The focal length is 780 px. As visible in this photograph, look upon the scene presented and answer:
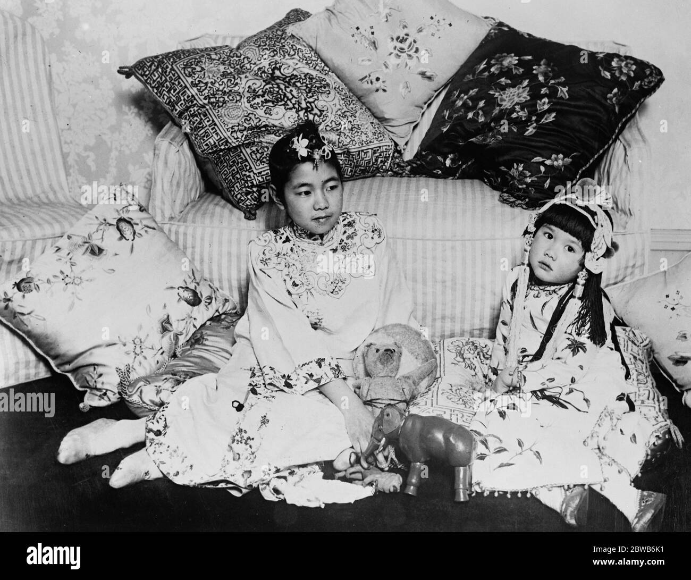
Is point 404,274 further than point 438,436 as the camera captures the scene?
Yes

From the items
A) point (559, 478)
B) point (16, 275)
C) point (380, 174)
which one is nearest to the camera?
point (559, 478)

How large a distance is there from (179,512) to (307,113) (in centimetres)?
110

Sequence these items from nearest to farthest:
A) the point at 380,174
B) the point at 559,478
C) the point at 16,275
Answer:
the point at 559,478
the point at 16,275
the point at 380,174

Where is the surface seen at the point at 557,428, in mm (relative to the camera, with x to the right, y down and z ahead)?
(399, 259, 1471)

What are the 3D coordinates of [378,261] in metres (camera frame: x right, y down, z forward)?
(0.08, -0.07, 1.83)

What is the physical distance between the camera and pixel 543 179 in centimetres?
197

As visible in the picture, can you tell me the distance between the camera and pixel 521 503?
141cm

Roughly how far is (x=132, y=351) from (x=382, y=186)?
30.7 inches

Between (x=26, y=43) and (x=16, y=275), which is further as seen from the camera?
(x=26, y=43)

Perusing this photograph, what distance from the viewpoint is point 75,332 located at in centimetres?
182

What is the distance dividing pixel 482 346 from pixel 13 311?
1097 mm

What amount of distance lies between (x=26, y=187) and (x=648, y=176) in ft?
5.82

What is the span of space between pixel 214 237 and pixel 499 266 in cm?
75

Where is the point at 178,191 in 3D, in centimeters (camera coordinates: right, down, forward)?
(-45, -27, 213)

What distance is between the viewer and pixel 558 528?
1399mm

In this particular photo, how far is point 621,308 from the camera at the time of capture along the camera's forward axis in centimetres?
190

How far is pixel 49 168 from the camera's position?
2.40 meters

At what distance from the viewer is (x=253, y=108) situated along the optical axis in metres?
2.06

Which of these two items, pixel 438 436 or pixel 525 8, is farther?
pixel 525 8

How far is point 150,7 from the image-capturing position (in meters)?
2.38

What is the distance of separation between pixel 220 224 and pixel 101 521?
2.85 ft

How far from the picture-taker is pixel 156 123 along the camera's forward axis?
8.45 ft
